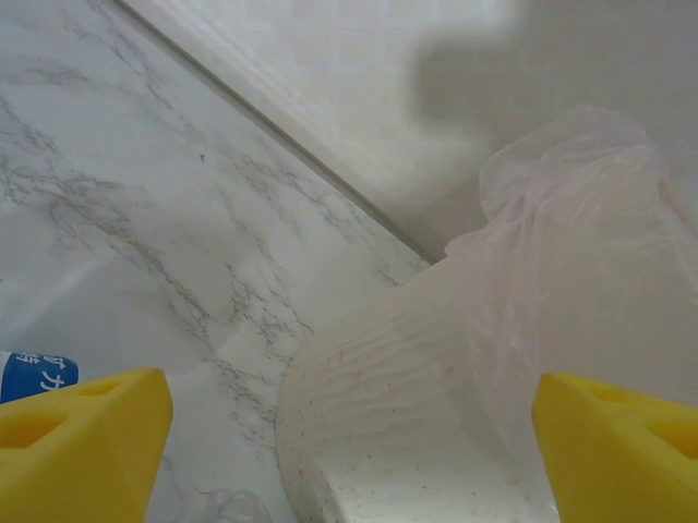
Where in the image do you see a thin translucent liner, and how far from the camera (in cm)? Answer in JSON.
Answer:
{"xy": [578, 251], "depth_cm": 19.0}

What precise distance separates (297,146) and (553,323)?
40.1 cm

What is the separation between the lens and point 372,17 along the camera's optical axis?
41.1 centimetres

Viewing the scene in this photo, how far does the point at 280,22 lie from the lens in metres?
0.428

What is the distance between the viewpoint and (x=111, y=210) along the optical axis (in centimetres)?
32.9

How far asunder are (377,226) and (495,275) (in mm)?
370

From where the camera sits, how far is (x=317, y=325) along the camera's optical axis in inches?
16.85

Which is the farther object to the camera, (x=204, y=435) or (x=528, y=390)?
(x=204, y=435)

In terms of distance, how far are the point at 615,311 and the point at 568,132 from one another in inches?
5.81

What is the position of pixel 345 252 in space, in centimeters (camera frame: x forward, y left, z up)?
(50.2, 0.3, 0.9)

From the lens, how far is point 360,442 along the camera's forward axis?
0.271 meters

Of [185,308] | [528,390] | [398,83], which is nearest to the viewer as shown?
[528,390]

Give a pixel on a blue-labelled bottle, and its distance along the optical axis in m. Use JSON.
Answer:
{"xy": [33, 376], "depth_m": 0.206}

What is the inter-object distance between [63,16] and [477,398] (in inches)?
17.64

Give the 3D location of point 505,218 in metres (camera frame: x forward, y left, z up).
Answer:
(0.231, -0.086, 0.022)

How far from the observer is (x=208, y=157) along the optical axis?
41.7 centimetres

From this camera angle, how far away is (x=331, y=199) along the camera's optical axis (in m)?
0.523

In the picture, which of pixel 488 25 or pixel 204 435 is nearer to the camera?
pixel 204 435

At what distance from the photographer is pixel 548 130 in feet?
0.932
